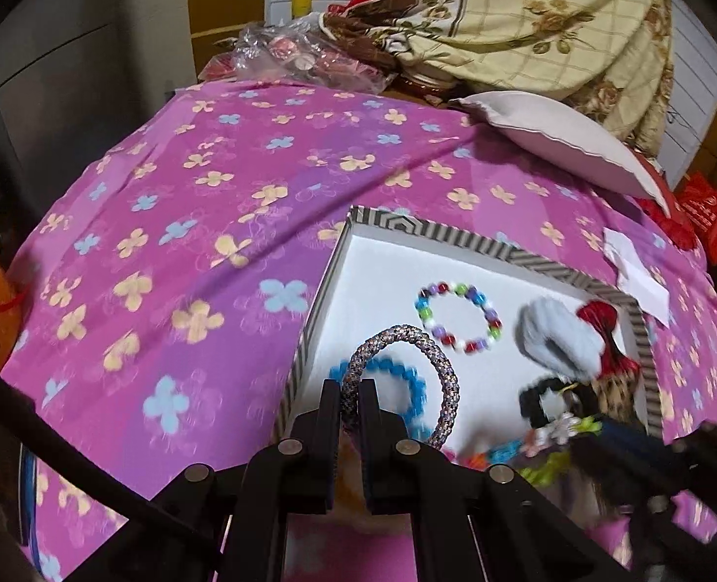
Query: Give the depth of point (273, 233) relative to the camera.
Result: 254 millimetres or so.
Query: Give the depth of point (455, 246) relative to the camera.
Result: 260 millimetres or so.
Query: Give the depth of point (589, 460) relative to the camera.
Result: 77 millimetres or so.
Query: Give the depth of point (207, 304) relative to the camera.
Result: 222 millimetres or so.
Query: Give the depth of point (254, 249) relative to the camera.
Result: 243 millimetres or so.
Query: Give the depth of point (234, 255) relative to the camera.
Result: 236 millimetres or so.
